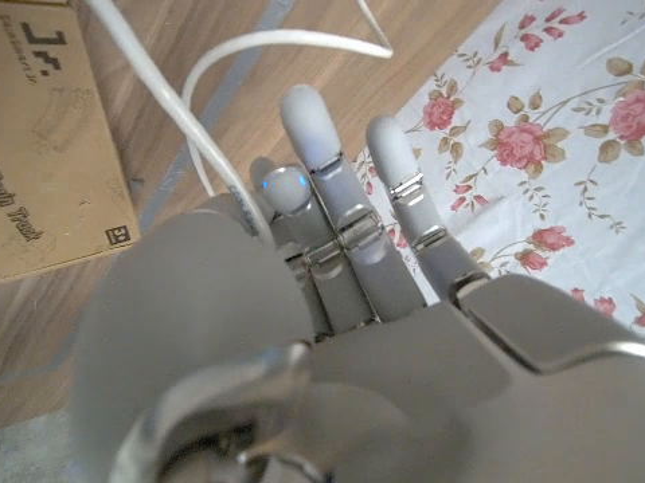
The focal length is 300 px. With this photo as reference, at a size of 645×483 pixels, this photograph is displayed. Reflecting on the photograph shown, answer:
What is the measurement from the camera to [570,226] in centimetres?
35.8

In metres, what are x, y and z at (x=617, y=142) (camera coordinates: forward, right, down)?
(0.340, 0.329, -0.101)

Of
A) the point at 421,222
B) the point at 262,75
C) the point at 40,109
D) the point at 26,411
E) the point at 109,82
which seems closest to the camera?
the point at 421,222

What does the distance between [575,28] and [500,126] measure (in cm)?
12.3

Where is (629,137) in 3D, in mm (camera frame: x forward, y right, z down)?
(334, 337, -104)

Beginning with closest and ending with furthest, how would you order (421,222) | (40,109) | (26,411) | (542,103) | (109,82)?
(421,222) < (40,109) < (109,82) < (542,103) < (26,411)

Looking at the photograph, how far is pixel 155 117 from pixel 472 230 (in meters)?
0.401

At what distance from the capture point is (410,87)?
45.6 centimetres

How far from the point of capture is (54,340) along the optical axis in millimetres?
454

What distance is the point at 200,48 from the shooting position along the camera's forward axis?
26.1 centimetres

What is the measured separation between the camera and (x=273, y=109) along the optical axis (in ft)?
1.151

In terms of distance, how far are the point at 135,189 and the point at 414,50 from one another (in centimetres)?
38.1

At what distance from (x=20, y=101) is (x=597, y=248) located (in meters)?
0.519

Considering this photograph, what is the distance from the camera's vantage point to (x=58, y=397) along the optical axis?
0.602m

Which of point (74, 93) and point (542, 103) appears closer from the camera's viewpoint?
point (74, 93)

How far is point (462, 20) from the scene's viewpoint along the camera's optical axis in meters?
0.410

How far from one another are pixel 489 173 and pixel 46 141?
45.9 centimetres

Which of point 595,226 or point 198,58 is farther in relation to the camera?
point 595,226

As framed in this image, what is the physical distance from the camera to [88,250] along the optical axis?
272 mm

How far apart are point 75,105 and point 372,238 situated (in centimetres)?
20.0

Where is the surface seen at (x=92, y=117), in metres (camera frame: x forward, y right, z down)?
(0.193, -0.149, -0.073)

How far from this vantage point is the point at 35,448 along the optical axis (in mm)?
595

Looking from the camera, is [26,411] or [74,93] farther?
[26,411]
